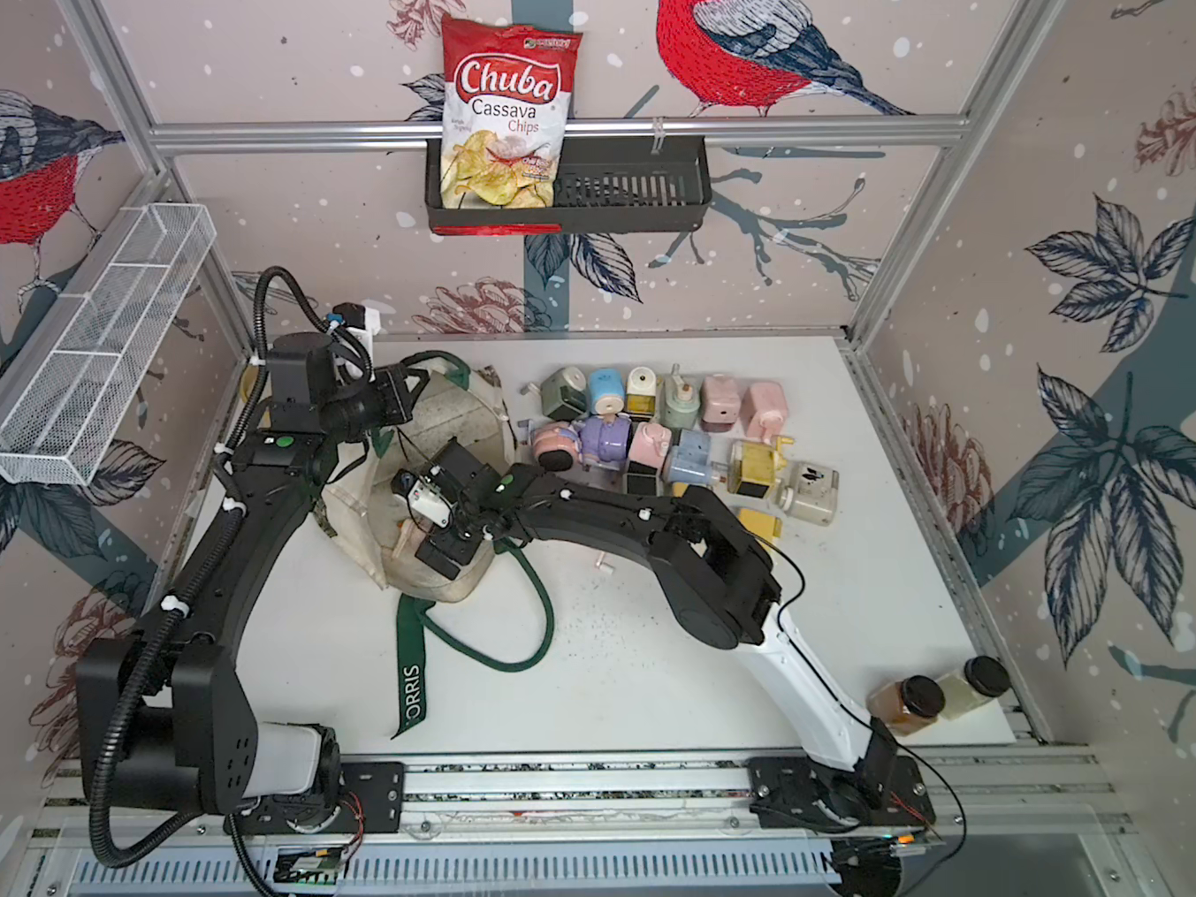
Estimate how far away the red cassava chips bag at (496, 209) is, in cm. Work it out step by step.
Opposite edges: (441, 209), (552, 209)
Real span ≈ 15.8 cm
Span in pixels = 552 − 441 = 111 px
Focal length ≈ 640 px
Depth = focal length × real span ÷ span in pixels = 640 × 15.8 ÷ 111 = 91.1 cm
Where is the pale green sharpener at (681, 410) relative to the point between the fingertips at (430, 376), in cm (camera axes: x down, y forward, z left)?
5.1, 22.8, -37.7
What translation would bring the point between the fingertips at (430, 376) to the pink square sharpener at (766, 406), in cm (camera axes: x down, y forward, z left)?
4.4, 21.4, -51.1
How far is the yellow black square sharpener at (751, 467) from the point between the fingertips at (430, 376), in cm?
52.1
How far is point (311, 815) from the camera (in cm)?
68.4
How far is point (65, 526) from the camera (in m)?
0.797
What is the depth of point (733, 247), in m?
1.136
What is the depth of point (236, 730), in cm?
43.9
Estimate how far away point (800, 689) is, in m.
0.610
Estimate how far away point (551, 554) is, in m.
0.935
